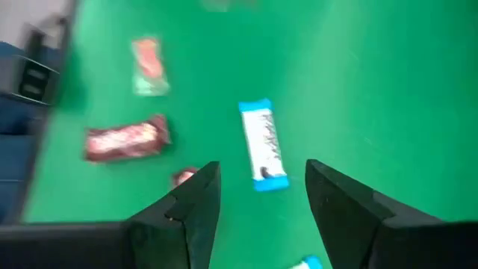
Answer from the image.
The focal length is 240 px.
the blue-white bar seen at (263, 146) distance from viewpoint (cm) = 26
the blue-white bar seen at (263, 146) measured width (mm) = 32
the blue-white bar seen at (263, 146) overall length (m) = 0.10
